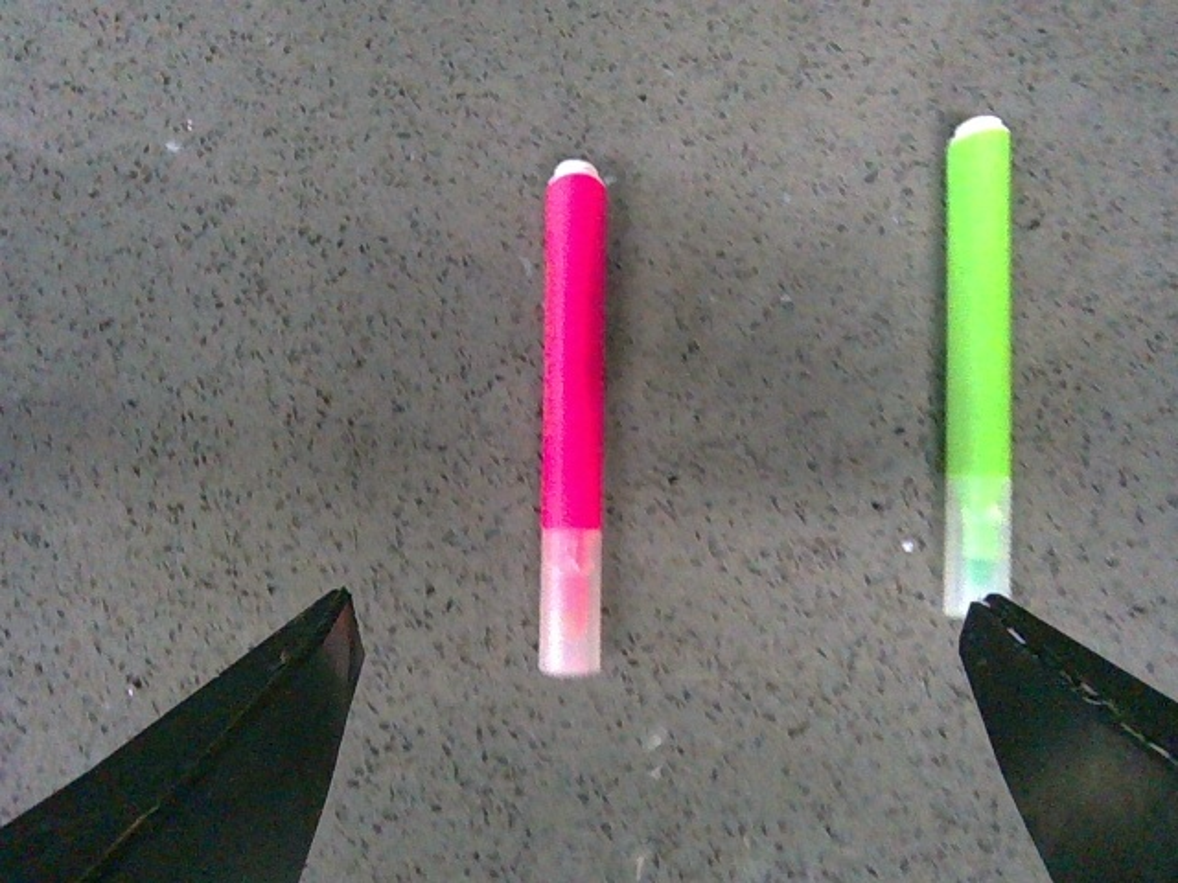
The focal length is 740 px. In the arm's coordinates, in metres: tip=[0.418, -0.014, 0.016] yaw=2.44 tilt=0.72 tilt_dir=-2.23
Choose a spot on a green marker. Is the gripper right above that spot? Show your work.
Green marker: pixel (980, 146)
Spot straight below the gripper: (633, 607)
Gap right in the image ≈ 0.087 m
Gap up in the image ≈ 0.115 m
Image right, in the arm's axes = (cos(yaw), sin(yaw)) = (cos(2.44), sin(2.44)) = (-0.764, 0.645)
Image up, in the arm's axes = (-sin(yaw), cos(yaw)) = (-0.645, -0.764)
Move = gap right * image right + gap up * image up = 0.087 * (-0.764, 0.645) + 0.115 * (-0.645, -0.764) = (-0.141, -0.032) m
Target = tip + move = (0.418, -0.014) + (-0.141, -0.032) = (0.277, -0.046) m
Length of the move = sqrt((-0.141)^2 + (-0.032)^2) = 0.145 m
Lined up (within 0.02 m)? 0.145 >= 0.02, so no
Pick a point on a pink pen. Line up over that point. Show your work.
Pink pen: pixel (575, 206)
Spot straight below the gripper: (633, 607)
Gap right in the image ≈ -0.015 m
Gap up in the image ≈ 0.098 m
Image right, in the arm's axes = (cos(yaw), sin(yaw)) = (cos(2.44), sin(2.44)) = (-0.764, 0.645)
Image up, in the arm's axes = (-sin(yaw), cos(yaw)) = (-0.645, -0.764)
Move = gap right * image right + gap up * image up = -0.015 * (-0.764, 0.645) + 0.098 * (-0.645, -0.764) = (-0.052, -0.085) m
Target = tip + move = (0.418, -0.014) + (-0.052, -0.085) = (0.366, -0.099) m
Length of the move = sqrt((-0.052)^2 + (-0.085)^2) = 0.100 m
Already lined up (within 0.02 m)? 0.100 >= 0.02, so no
